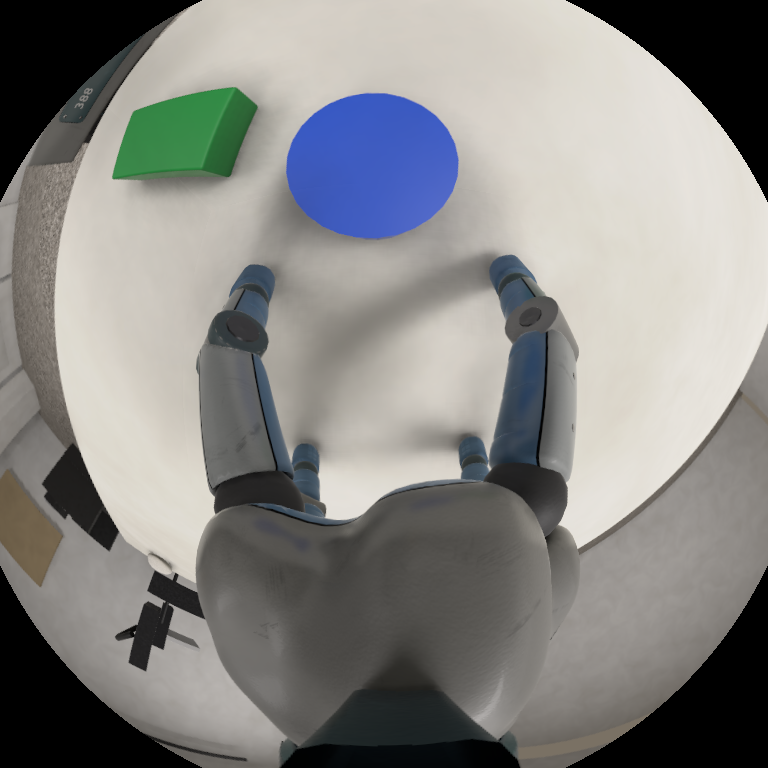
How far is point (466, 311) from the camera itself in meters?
0.142

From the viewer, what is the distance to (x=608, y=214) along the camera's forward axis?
0.321 ft

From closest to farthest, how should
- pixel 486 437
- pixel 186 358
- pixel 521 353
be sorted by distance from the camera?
pixel 521 353 < pixel 186 358 < pixel 486 437

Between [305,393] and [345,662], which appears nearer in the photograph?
[345,662]

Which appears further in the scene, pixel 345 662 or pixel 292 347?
pixel 292 347

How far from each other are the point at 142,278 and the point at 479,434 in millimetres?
292

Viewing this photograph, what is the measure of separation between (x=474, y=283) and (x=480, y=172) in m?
0.066

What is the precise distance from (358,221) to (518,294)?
0.063 m

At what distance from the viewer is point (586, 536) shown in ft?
1.292

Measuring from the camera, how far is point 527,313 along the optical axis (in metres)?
0.072

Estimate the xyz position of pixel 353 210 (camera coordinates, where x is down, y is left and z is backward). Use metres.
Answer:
(-0.059, 0.010, -0.073)

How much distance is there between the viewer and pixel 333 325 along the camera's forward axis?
0.146 metres

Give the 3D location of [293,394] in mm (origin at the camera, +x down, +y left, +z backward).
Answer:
(7, 63, -171)

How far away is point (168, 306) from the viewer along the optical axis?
13.2 cm

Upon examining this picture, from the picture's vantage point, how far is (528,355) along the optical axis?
63 millimetres

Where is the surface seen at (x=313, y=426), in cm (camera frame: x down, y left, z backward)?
(3.2, 5.3, -18.7)

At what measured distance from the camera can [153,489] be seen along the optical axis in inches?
10.56

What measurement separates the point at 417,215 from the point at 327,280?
0.072 metres

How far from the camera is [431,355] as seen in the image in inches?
6.18

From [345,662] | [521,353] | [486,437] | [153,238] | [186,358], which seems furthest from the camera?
[486,437]

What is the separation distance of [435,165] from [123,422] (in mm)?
379

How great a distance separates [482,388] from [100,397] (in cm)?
41.9

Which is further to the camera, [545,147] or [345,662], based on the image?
[545,147]
